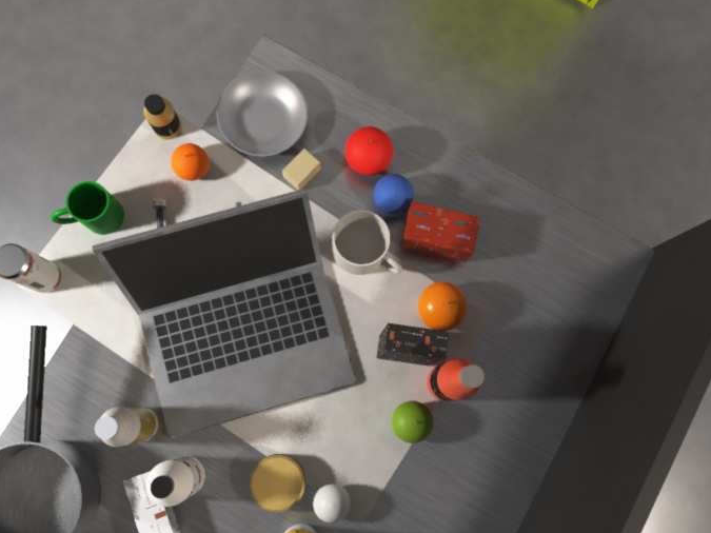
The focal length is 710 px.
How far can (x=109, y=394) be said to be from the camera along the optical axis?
1127mm

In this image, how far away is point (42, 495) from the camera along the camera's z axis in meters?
1.089

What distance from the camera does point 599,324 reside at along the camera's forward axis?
1.177 m

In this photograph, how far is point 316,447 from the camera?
112.1 centimetres

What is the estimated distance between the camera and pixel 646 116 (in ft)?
6.443

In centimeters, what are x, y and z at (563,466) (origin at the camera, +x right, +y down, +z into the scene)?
(31.8, 30.5, 107.0)

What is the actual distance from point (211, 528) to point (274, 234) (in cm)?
46.6

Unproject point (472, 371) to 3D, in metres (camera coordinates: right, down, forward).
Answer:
(0.154, 0.138, 0.923)

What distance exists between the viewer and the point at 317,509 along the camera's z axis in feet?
3.475

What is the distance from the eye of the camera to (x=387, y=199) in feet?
3.758

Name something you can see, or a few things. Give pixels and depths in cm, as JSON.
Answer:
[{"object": "ball", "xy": [393, 194], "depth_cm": 114.1}, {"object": "box", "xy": [412, 344], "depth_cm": 98.4}, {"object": "bottle", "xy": [454, 380], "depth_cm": 97.2}]

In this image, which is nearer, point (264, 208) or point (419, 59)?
point (264, 208)

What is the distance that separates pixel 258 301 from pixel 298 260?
9.4 cm

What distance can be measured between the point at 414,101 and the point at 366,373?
1028 mm

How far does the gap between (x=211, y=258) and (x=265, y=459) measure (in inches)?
12.58

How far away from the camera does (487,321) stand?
117.1 cm

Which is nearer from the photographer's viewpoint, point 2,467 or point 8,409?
point 2,467
